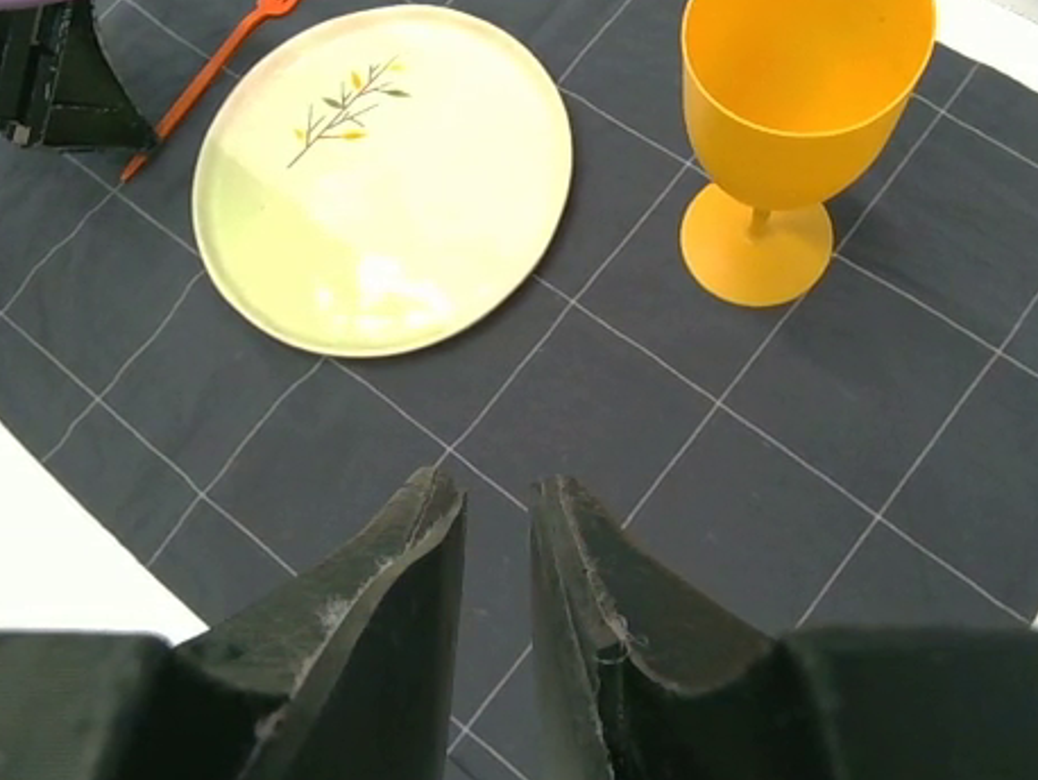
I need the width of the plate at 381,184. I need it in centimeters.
21.0

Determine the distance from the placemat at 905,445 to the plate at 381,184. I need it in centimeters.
29.5

